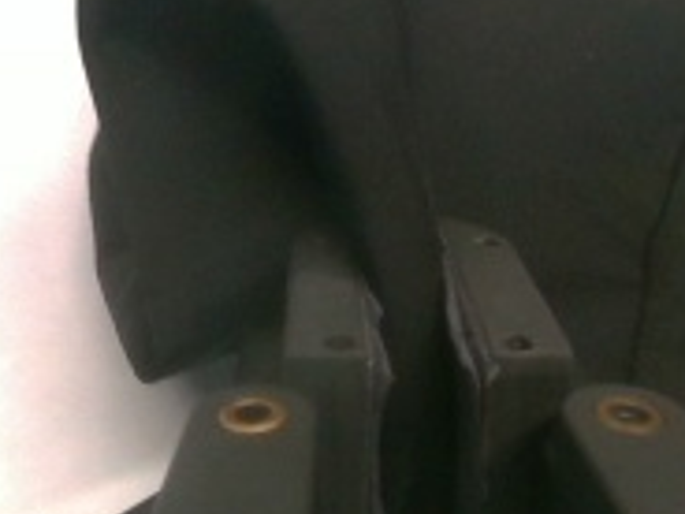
So how far is pixel (281, 132) from pixel (72, 87) (inches)? Round it.
My estimate is 2 in.
So how far is pixel (619, 411) from pixel (9, 482) (inches)? Round it.
My estimate is 3 in.
So how far is pixel (556, 210) from pixel (184, 162) (inches)? Round it.
My estimate is 3 in.
Pixel (281, 132) closer than 2 in to the lens? Reply YES or NO.
NO.
is pixel (619, 411) behind pixel (72, 87) depth-wise
Reply YES or NO.
NO.
